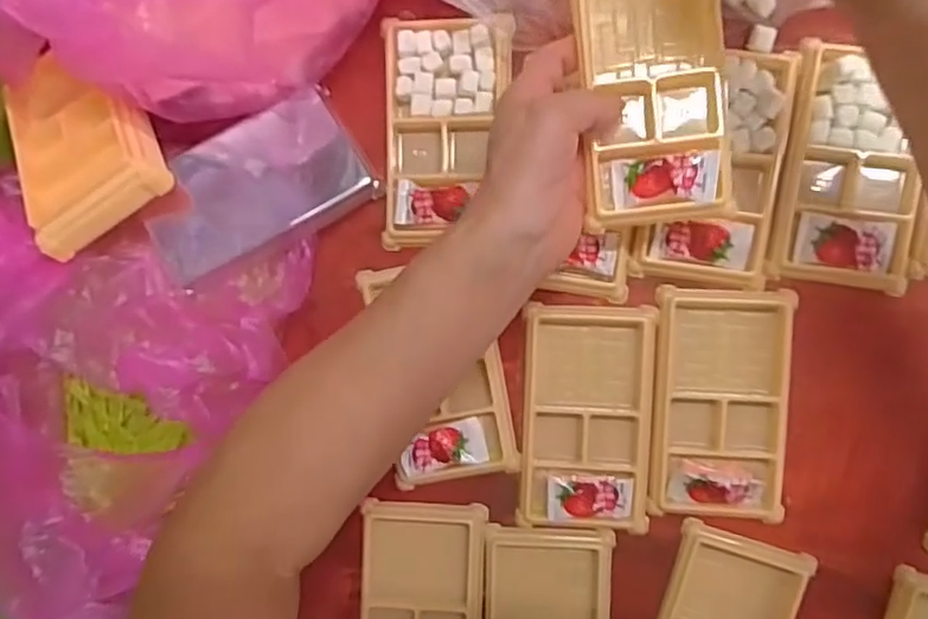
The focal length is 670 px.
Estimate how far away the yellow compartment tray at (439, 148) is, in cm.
40.9
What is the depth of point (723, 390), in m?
0.39
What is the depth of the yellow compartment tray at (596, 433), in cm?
41.0
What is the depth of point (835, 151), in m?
0.38
